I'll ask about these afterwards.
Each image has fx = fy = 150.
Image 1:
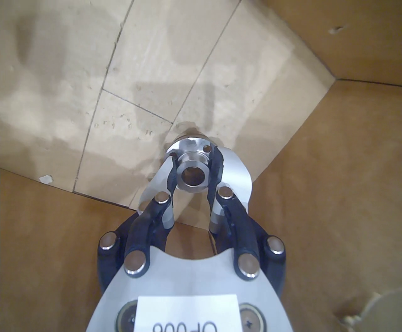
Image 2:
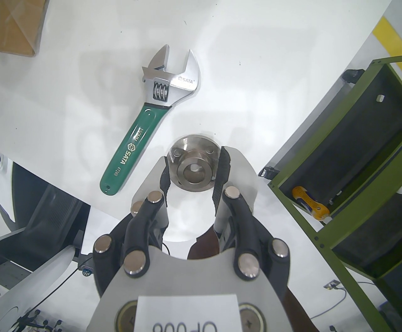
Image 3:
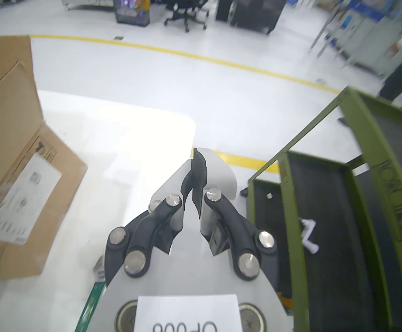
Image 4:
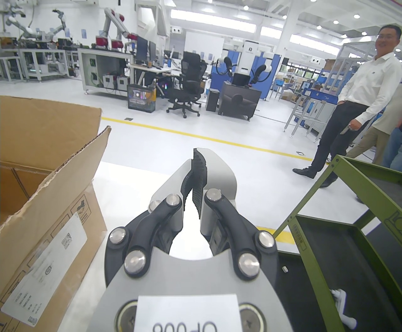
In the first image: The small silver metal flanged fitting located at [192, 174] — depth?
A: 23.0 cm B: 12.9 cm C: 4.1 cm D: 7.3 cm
B
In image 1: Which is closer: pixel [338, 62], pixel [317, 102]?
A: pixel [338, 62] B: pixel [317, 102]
A
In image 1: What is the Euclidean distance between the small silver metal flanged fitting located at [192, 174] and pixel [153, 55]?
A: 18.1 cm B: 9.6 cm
B
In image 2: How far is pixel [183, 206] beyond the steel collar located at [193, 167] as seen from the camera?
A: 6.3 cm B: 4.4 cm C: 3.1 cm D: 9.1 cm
B
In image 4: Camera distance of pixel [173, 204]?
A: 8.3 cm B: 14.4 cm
A
